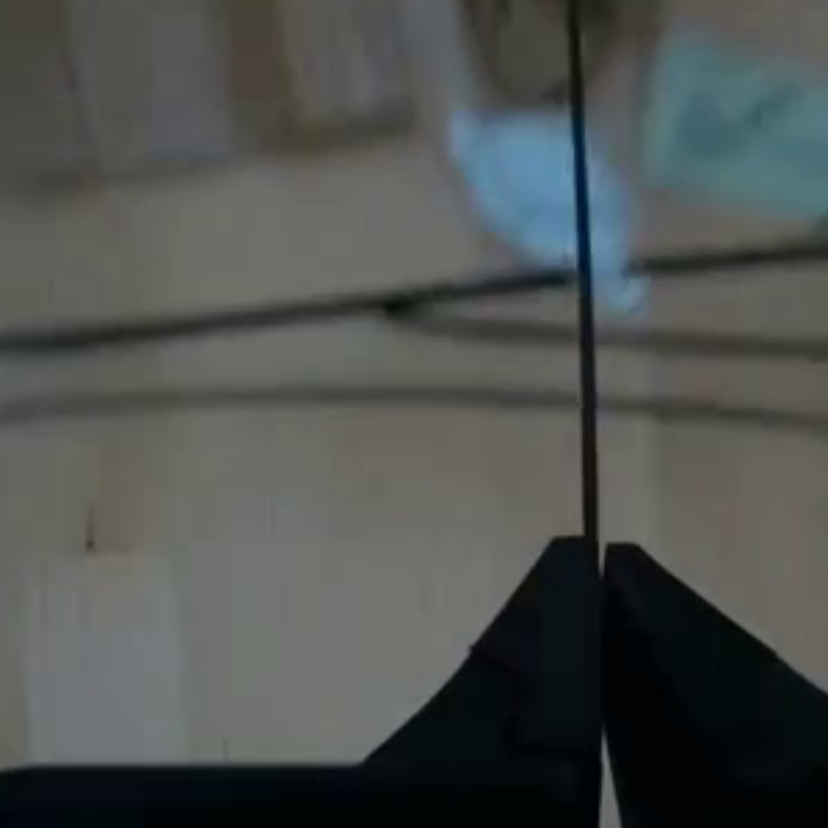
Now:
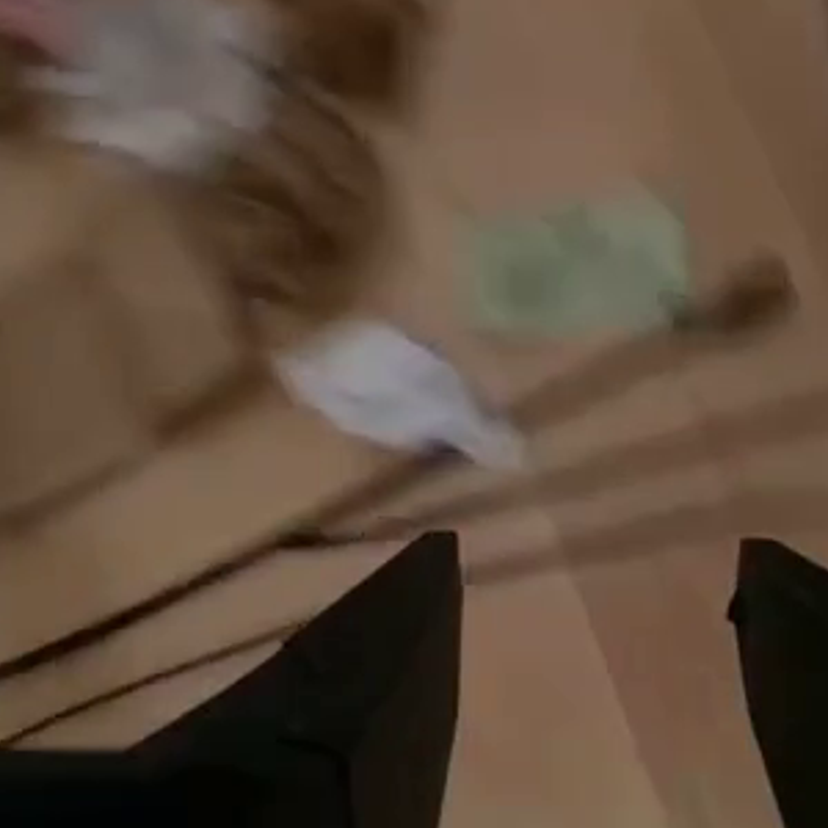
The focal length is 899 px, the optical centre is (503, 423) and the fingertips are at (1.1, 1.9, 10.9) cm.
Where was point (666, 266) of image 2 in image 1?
out of view
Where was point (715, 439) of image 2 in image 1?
[821, 348]
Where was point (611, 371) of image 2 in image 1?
[755, 255]
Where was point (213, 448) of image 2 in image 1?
[317, 177]
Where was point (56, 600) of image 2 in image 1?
[105, 285]
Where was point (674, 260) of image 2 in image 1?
out of view
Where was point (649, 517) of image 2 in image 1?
[737, 395]
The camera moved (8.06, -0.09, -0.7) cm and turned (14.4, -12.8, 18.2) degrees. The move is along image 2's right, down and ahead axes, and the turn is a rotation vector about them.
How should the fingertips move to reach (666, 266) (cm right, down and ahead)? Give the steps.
Same point in image 1: out of view, so can't triangulate
Estimated depth ~ 22.9 cm
Right of the camera = (x - centre x) * depth / focal length = (666 - 503) * 22.9 / 899 = 4.2 cm
Down from the camera = (y - centre y) * depth / focal length = (266 - 423) * 22.9 / 899 = -4.0 cm
From the fingertips = (right, down, depth) - fingertips = (4.2, -4.0, 22.9) - (1.1, 1.9, 10.9) = (3.1, -5.9, 12.0) cm
Is that point where the fingertips would close? no
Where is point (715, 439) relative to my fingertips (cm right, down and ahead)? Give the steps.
Same point in image 1: (821, 348)
Lens distortion: small
Corrected for the turn = (821, 348) rotated by (-14.4, 12.8, -18.2) degrees = (1058, 436)
Disparity in x = 1058 - 715 = 343 px
Pixels from centre = 1058 - 503 = 555 px
Depth = (focal length * move right - pixels from centre * move ahead) / disparity = (899 * 8.06 - 555 * (-0.7)) / 343 = (7245.94 - (-388.5)) / 343 = 7634.44 / 343 = 22.3 cm
Right of the camera = (x - centre x) * depth / focal length = (715 - 503) * 22.3 / 899 = 5.3 cm
Down from the camera = (y - centre y) * depth / focal length = (439 - 423) * 22.3 / 899 = 0.4 cm
From the fingertips = (right, down, depth) - fingertips = (5.3, 0.4, 22.3) - (1.1, 1.9, 10.9) = (4.2, -1.5, 11.4) cm
Is that point where the fingertips would close? no
